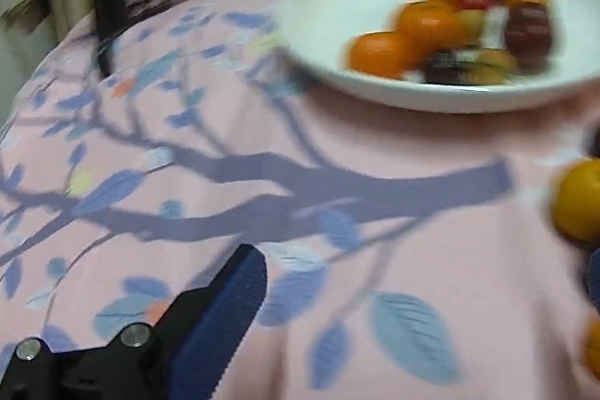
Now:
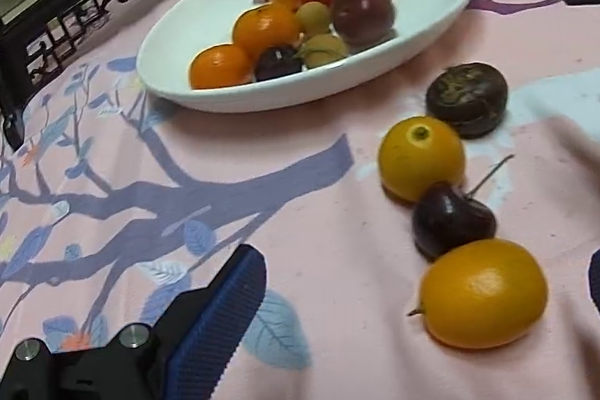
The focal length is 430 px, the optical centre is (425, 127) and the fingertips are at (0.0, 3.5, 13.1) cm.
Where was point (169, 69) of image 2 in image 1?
[311, 40]
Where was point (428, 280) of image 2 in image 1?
[595, 317]
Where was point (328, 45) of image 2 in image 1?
[499, 61]
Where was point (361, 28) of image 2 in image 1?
[529, 52]
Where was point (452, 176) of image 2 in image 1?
out of view
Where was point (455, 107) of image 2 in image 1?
out of view
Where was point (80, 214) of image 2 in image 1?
[184, 169]
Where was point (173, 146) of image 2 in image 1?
[312, 123]
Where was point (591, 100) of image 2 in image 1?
out of view
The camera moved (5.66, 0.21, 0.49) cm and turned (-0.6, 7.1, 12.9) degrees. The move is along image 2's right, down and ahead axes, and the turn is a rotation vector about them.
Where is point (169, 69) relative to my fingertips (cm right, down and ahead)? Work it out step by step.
Same point in image 1: (311, 40)
Lens distortion: too large to triangulate
Depth: about 26.5 cm
Right of the camera: about -18.2 cm
Down from the camera: about -4.1 cm
Offset = (right, down, depth) - fingertips = (-18.2, -4.1, 26.5) - (0.0, 3.5, 13.1) = (-18.2, -7.6, 13.4) cm
Between the fingers? no
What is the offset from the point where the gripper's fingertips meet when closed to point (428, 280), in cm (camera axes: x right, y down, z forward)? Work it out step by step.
Same point in image 1: (595, 317)
Lens distortion: too large to triangulate
Depth: about 12.7 cm
Right of the camera: about 0.1 cm
Down from the camera: about 4.7 cm
Offset = (right, down, depth) - fingertips = (0.1, 4.7, 12.7) - (0.0, 3.5, 13.1) = (0.1, 1.2, -0.4) cm
Between the fingers? maybe
